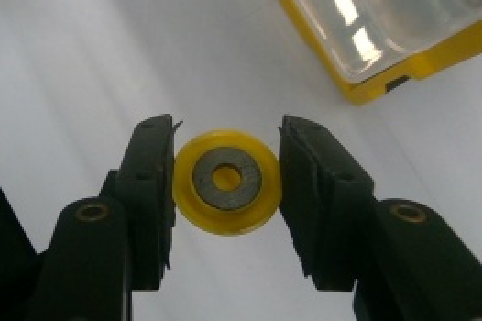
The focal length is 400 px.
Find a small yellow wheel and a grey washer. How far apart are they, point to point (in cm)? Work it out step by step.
Small yellow wheel: pixel (226, 193), depth: about 9.7 cm
Grey washer: pixel (224, 156), depth: about 9.8 cm
Gap in the image plane: about 0.9 cm
Depth gap = 9.8 - 9.7 = 0.1 cm
Distance = sqrt(gap in the image plane^2 + depth gap^2) = sqrt(0.9^2 + 0.1^2) = 0.9 cm
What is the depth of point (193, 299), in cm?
36.5
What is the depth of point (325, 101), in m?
0.386
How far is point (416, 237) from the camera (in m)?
0.064
